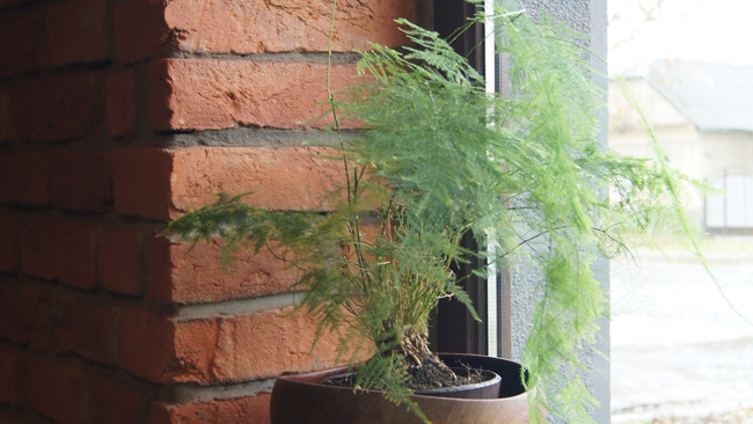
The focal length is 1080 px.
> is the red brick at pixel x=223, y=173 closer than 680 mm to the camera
nope
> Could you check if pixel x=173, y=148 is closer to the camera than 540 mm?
nope
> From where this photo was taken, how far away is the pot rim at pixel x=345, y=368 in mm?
965
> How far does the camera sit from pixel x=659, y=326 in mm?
961
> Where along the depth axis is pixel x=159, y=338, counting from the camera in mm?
1007
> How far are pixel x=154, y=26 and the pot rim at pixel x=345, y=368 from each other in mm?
363
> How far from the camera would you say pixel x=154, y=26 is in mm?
1003
